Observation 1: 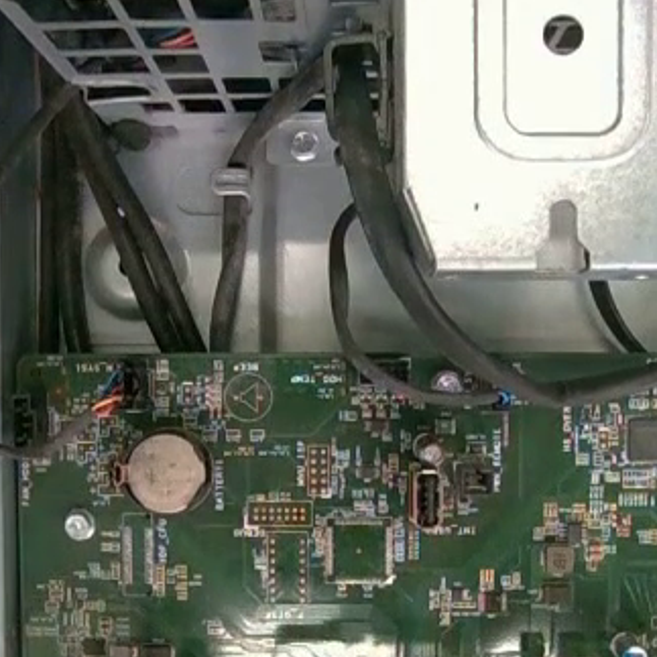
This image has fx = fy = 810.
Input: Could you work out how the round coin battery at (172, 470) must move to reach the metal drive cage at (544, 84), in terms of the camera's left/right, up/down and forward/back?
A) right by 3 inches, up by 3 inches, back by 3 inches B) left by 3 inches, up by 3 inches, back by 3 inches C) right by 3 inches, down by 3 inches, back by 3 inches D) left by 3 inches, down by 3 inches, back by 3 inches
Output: A
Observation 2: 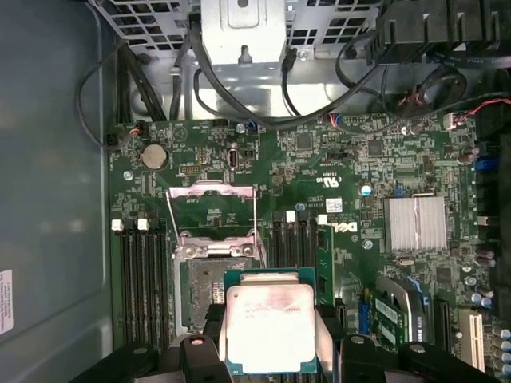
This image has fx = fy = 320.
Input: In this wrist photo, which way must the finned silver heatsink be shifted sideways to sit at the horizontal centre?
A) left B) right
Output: A
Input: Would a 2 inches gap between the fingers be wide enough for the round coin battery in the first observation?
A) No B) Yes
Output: B
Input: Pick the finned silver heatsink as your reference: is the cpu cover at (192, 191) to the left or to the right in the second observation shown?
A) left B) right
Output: A
